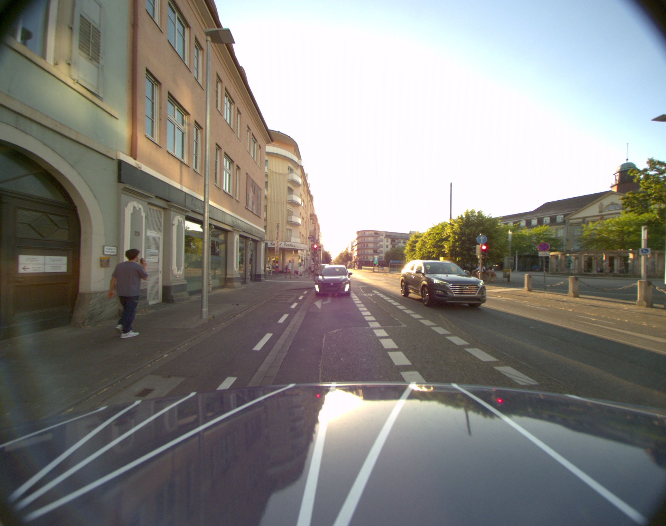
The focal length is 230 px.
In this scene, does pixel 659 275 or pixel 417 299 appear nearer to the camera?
pixel 417 299

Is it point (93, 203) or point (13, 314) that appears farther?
point (93, 203)

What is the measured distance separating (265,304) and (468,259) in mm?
21763

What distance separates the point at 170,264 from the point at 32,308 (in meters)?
3.31

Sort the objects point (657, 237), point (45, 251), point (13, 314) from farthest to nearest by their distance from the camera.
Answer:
point (657, 237)
point (45, 251)
point (13, 314)

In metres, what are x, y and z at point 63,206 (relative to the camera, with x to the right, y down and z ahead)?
(-5.51, -1.20, 4.76)

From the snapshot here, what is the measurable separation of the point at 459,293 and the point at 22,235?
1037 centimetres

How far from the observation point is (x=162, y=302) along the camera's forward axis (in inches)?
290

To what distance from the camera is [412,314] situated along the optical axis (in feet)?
24.6

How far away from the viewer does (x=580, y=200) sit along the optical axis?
7969 cm

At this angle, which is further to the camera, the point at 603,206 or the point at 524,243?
the point at 603,206

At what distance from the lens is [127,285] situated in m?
4.29

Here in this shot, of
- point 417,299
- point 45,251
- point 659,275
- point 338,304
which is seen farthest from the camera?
point 659,275

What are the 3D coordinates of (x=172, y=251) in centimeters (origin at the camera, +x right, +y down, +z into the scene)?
(-523, -45, 755)

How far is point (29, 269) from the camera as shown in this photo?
168 inches

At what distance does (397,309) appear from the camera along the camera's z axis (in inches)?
327

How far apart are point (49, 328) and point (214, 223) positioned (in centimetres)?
657

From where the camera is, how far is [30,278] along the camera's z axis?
430 centimetres

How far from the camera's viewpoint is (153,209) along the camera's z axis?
6.94 m

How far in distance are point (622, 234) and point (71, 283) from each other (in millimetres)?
70423

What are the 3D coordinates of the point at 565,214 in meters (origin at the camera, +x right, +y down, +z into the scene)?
(78.44, -17.19, 79.26)

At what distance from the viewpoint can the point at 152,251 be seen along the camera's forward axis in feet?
23.2

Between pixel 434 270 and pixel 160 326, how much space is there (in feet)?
34.6
